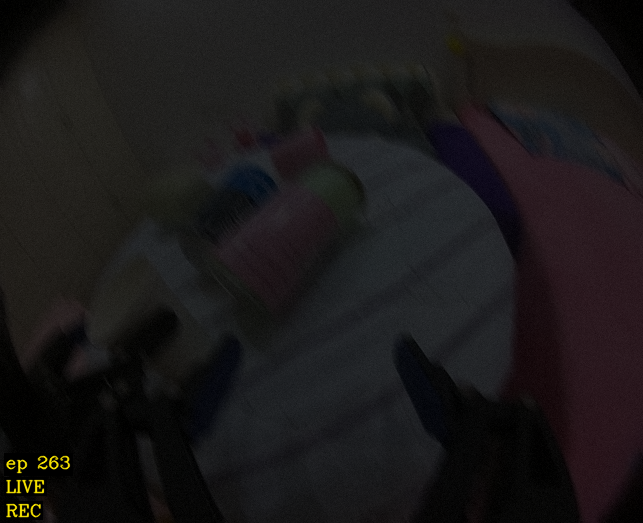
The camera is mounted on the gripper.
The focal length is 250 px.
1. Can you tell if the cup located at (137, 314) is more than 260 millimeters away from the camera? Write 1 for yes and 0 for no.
0
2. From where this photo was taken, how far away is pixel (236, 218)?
214 millimeters
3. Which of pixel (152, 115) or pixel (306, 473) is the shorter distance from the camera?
pixel (306, 473)
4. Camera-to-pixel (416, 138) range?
688 millimeters
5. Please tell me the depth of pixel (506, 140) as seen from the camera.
555 millimeters
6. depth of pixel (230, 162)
436 millimeters
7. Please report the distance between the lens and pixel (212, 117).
1146 millimeters
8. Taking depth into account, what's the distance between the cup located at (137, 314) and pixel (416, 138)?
866 millimeters
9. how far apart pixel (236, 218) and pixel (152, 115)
1727 millimeters
